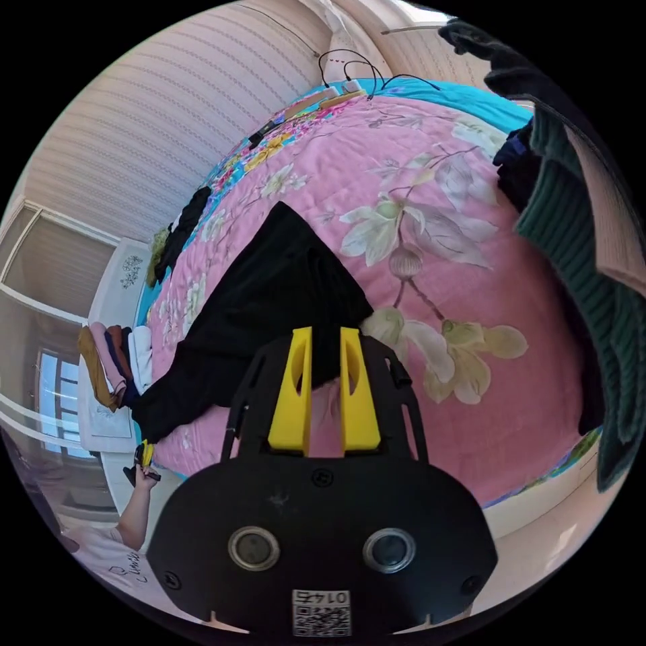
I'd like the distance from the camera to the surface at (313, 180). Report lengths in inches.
The surface at (313, 180) sits about 12 inches away.
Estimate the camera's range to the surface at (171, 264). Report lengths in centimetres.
I'd estimate 75 centimetres.
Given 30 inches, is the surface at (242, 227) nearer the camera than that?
Yep.
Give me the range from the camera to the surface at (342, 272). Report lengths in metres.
The depth is 0.21 metres.
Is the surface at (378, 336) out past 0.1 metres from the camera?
Yep.
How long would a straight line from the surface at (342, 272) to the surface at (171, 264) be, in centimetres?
They're about 101 centimetres apart.
